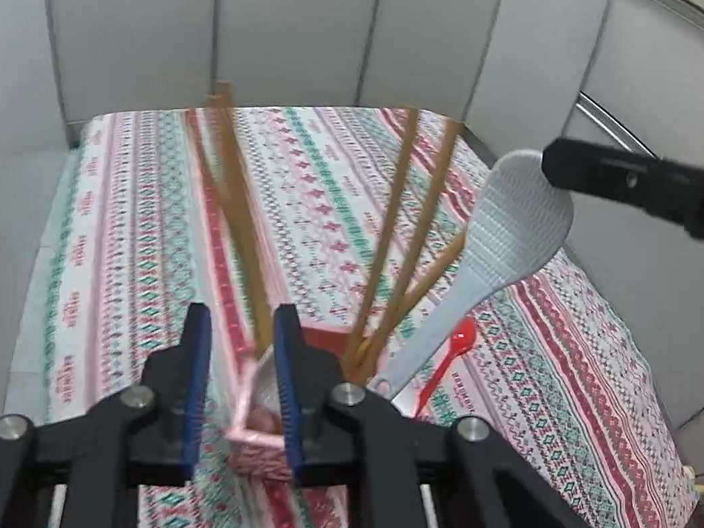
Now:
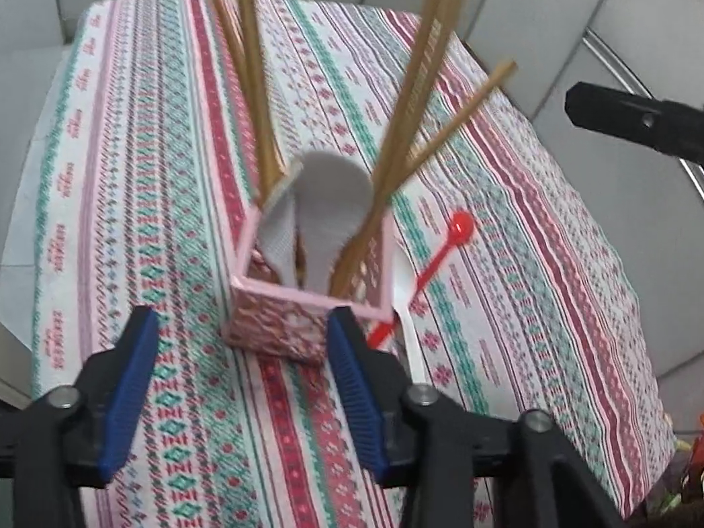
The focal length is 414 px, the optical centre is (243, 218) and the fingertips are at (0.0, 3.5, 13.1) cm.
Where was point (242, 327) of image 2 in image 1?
[247, 461]
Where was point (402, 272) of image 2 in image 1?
[405, 389]
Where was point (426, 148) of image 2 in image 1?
[428, 274]
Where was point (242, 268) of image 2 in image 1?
[242, 415]
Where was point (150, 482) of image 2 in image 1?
out of view
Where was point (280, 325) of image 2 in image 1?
[283, 459]
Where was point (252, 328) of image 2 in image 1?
[256, 462]
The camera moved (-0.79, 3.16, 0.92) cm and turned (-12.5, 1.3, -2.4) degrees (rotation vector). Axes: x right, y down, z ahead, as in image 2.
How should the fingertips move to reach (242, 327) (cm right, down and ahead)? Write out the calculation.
In image 1: (247, 461)
Lens distortion: too large to triangulate
Depth by eye ≈ 22.6 cm
Right of the camera ≈ 0.0 cm
Down from the camera ≈ 6.1 cm
From the fingertips = (right, down, depth) - fingertips = (0.0, 6.1, 22.6) - (0.0, 3.5, 13.1) = (0.0, 2.6, 9.5) cm
Between the fingers? no
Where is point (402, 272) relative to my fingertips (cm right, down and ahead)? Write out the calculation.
In image 1: (405, 389)
Lens distortion: too large to triangulate
Depth by eye ≈ 30.0 cm
Right of the camera ≈ 12.3 cm
Down from the camera ≈ 4.2 cm
From the fingertips = (right, down, depth) - fingertips = (12.3, 4.2, 30.0) - (0.0, 3.5, 13.1) = (12.3, 0.7, 16.9) cm
Between the fingers? no
